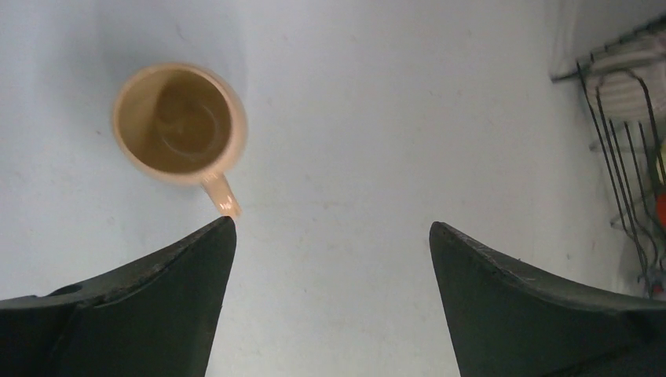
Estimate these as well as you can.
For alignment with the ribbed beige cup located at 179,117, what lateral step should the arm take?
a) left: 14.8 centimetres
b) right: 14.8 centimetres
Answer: a)
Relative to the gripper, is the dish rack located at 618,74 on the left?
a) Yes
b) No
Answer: b)
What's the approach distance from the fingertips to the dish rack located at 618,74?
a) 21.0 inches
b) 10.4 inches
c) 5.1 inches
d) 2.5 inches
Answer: b)
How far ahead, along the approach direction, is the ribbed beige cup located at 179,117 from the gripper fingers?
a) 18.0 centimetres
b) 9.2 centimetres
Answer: a)
